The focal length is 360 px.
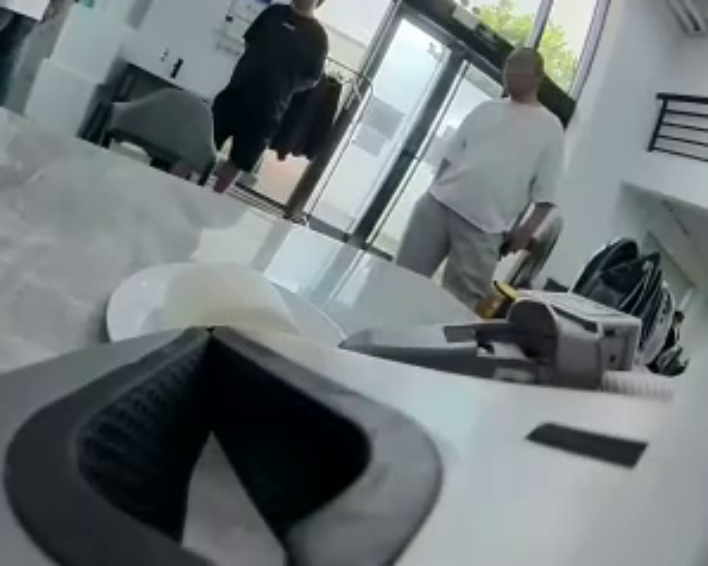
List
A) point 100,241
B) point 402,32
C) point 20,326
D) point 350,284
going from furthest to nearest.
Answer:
point 402,32 → point 350,284 → point 100,241 → point 20,326

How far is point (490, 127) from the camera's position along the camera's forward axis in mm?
1774

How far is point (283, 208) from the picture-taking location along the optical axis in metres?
3.514

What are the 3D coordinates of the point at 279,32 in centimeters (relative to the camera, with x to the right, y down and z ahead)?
(-35.7, -149.2, 180.7)

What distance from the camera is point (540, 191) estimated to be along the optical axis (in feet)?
5.817

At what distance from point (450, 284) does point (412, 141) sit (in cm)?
223.4

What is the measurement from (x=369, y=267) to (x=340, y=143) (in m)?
3.049

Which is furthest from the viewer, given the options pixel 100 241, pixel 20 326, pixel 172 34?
pixel 172 34

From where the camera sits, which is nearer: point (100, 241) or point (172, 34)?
point (100, 241)

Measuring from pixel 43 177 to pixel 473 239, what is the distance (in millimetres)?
1805

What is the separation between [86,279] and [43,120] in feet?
9.323

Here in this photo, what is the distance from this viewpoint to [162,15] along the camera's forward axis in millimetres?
2038

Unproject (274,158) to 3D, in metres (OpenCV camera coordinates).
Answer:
(-0.708, -1.158, 3.238)

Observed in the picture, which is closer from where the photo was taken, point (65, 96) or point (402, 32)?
point (65, 96)

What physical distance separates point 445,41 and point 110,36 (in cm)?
318.2

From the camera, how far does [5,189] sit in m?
0.180

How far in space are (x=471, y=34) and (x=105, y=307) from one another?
13.746 ft

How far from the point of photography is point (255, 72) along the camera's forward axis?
6.145 feet

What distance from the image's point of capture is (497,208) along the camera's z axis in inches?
69.93

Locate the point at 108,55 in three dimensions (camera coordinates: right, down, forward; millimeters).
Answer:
(-1642, -1533, 1738)

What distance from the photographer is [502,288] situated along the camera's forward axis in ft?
12.886

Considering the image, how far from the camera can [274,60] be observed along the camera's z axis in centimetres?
186.2

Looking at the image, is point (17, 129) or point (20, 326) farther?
point (17, 129)
